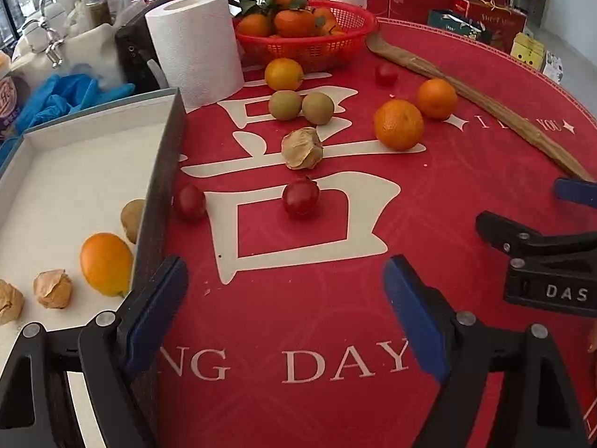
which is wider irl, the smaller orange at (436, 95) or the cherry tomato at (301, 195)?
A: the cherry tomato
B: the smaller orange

B

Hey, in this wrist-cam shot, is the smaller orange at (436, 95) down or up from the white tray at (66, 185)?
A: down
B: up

B

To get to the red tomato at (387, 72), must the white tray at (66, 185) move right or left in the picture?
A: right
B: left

A

